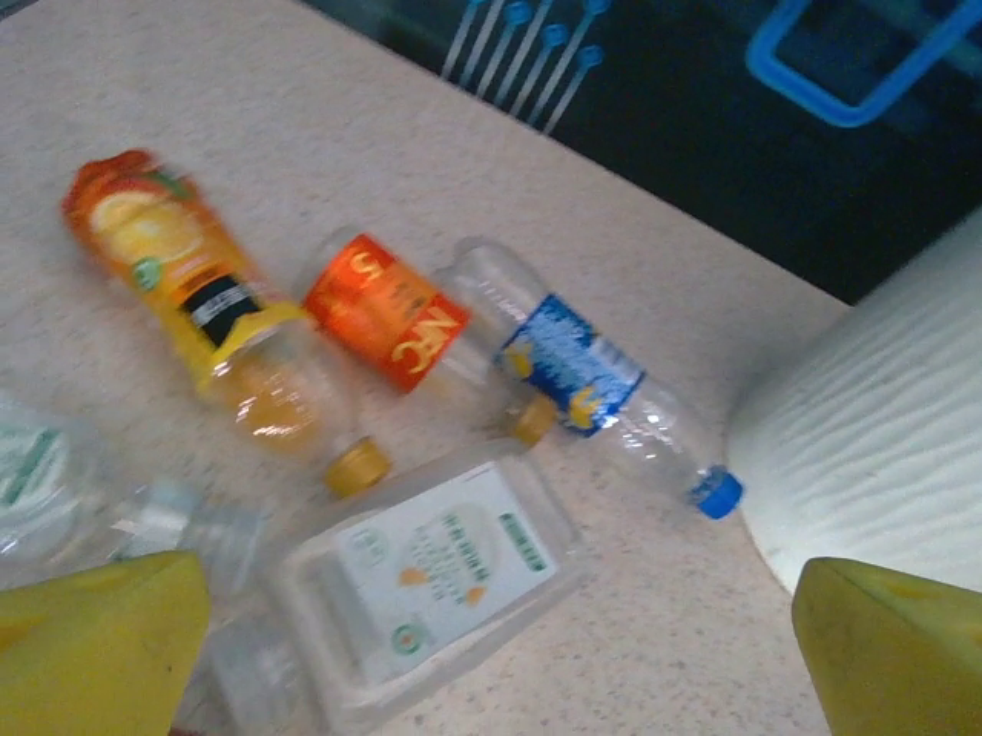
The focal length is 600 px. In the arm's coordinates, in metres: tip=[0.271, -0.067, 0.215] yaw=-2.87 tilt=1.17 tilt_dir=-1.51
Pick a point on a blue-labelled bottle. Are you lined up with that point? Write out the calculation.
Blue-labelled bottle: pixel (591, 376)
Going straight down, the gripper lands at: (294, 710)
Error right in the picture ≈ 0.131 m
Error up in the picture ≈ 0.180 m
Picture right, in the arm's axes = (cos(yaw), sin(yaw)) = (cos(-2.87), sin(-2.87)) = (-0.963, -0.268)
Picture up, in the arm's axes = (-sin(yaw), cos(yaw)) = (0.268, -0.963)
Move = error right × picture right + error up × picture up = 0.131 × (-0.963, -0.268) + 0.180 × (0.268, -0.963) = (-0.078, -0.208) m
Target = tip + move = (0.271, -0.067) + (-0.078, -0.208) = (0.193, -0.275) m
Length of the move = √((-0.078)² + (-0.208)²) = 0.222 m
Lined up (within 0.02 m)? 0.222 ≥ 0.02, so no
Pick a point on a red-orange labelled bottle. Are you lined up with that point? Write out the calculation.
Red-orange labelled bottle: pixel (392, 308)
Going straight down, the gripper lands at: (294, 710)
Error right in the picture ≈ 0.009 m
Error up in the picture ≈ 0.183 m
Picture right, in the arm's axes = (cos(yaw), sin(yaw)) = (cos(-2.87), sin(-2.87)) = (-0.963, -0.268)
Picture up, in the arm's axes = (-sin(yaw), cos(yaw)) = (0.268, -0.963)
Move = error right × picture right + error up × picture up = 0.009 × (-0.963, -0.268) + 0.183 × (0.268, -0.963) = (0.040, -0.179) m
Target = tip + move = (0.271, -0.067) + (0.040, -0.179) = (0.311, -0.246) m
Length of the move = √(0.040² + (-0.179)²) = 0.183 m
Lined up (within 0.02 m)? 0.183 ≥ 0.02, so no
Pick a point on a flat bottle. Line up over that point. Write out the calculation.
Flat bottle: pixel (438, 577)
Going straight down, the gripper lands at: (294, 710)
Error right in the picture ≈ 0.047 m
Error up in the picture ≈ 0.052 m
Picture right, in the arm's axes = (cos(yaw), sin(yaw)) = (cos(-2.87), sin(-2.87)) = (-0.963, -0.268)
Picture up, in the arm's axes = (-sin(yaw), cos(yaw)) = (0.268, -0.963)
Move = error right × picture right + error up × picture up = 0.047 × (-0.963, -0.268) + 0.052 × (0.268, -0.963) = (-0.031, -0.063) m
Target = tip + move = (0.271, -0.067) + (-0.031, -0.063) = (0.240, -0.130) m
Length of the move = √((-0.031)² + (-0.063)²) = 0.070 m
Lined up before the move (within 0.02 m)? 0.070 ≥ 0.02, so no
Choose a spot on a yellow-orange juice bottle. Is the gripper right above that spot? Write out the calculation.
Yellow-orange juice bottle: pixel (175, 285)
Going straight down, the gripper lands at: (294, 710)
Error right in the picture ≈ -0.091 m
Error up in the picture ≈ 0.163 m
Picture right, in the arm's axes = (cos(yaw), sin(yaw)) = (cos(-2.87), sin(-2.87)) = (-0.963, -0.268)
Picture up, in the arm's axes = (-sin(yaw), cos(yaw)) = (0.268, -0.963)
Move = error right × picture right + error up × picture up = -0.091 × (-0.963, -0.268) + 0.163 × (0.268, -0.963) = (0.131, -0.133) m
Target = tip + move = (0.271, -0.067) + (0.131, -0.133) = (0.402, -0.200) m
Length of the move = √(0.131² + (-0.133)²) = 0.187 m
Lined up (within 0.02 m)? 0.187 ≥ 0.02, so no
